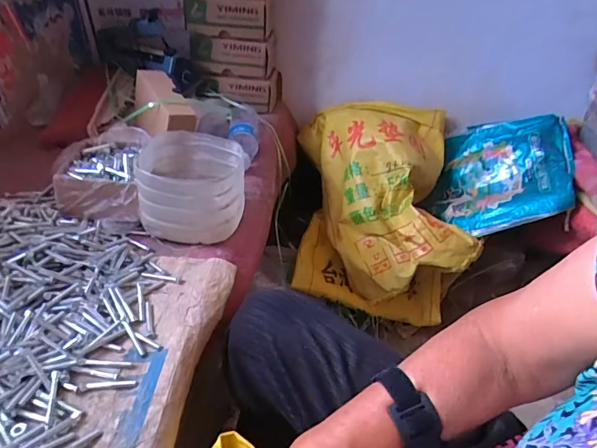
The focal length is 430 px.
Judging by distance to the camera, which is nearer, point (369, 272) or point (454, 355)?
point (454, 355)

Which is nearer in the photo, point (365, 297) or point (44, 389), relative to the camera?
point (44, 389)

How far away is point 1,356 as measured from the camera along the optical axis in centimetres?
45.3

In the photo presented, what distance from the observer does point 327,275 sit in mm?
1045

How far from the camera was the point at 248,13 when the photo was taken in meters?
0.919

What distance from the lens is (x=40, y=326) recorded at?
1.616 ft

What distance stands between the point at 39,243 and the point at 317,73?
0.831 meters

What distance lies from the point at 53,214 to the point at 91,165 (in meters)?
0.111

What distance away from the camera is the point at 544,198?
91.0 cm

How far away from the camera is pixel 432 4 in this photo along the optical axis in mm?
986

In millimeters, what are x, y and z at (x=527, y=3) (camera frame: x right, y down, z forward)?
(532, -513, 1008)

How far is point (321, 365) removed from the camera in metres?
0.482

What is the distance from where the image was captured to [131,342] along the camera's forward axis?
50.9 cm

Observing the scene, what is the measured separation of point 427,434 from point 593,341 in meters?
0.142

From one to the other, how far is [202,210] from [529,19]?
3.149 feet

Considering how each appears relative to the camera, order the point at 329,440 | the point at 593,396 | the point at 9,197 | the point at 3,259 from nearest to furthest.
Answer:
the point at 593,396
the point at 329,440
the point at 3,259
the point at 9,197

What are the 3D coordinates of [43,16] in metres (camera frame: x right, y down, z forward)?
(-0.566, -0.459, 0.960)

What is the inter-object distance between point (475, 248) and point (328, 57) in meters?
0.609

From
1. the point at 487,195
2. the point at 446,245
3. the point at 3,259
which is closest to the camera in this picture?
the point at 3,259

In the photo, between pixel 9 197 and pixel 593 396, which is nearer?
pixel 593 396

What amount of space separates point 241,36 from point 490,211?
674mm

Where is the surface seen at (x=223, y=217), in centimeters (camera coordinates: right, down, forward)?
(-11.1, -1.0, 63.7)

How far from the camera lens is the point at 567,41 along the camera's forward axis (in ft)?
3.716
